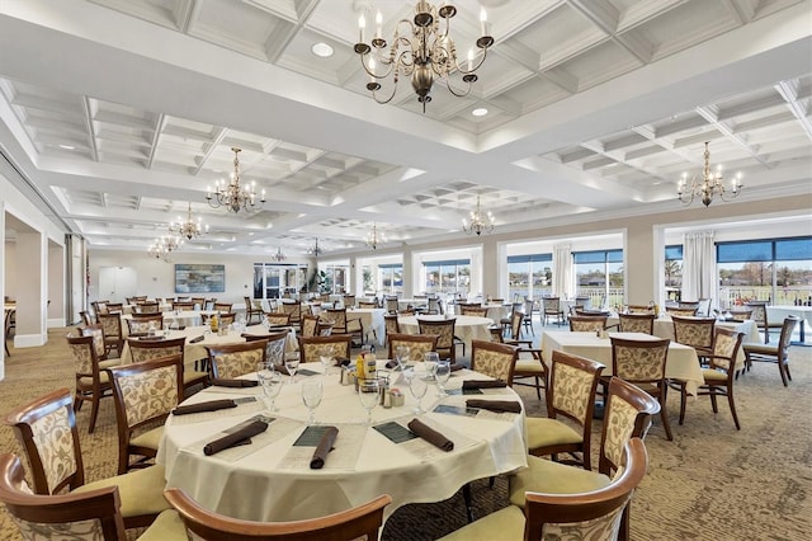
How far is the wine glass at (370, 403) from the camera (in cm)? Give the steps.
Endpoints: (367, 379), (369, 423)
Real span ~ 21.2 cm
Span in pixels = sqrt((369 - 367)**2 + (423 - 379)**2) = 44 px
Focal length ~ 400 px
Distance from the camera = focal length * real span / span in pixels = 400 * 21.2 / 44 = 192.7 cm
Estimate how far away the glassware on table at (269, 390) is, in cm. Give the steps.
Endpoints: (265, 363), (276, 411)
Real span ~ 24.3 cm
Span in pixels = sqrt((276 - 265)**2 + (411 - 363)**2) = 49 px
Distance from the camera = focal length * real span / span in pixels = 400 * 24.3 / 49 = 198.4 cm
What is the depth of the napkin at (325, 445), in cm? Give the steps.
Endpoints: (336, 427), (313, 469)
Real span ~ 17.8 cm
Span in pixels = sqrt((336 - 313)**2 + (469 - 427)**2) = 48 px
Distance from the camera = focal length * real span / span in pixels = 400 * 17.8 / 48 = 148.3 cm
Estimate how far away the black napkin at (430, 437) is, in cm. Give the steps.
Endpoints: (408, 422), (452, 450)
Real span ~ 21.0 cm
Span in pixels = sqrt((452 - 408)**2 + (450 - 422)**2) = 52 px
Distance from the camera = focal length * real span / span in pixels = 400 * 21.0 / 52 = 161.5 cm
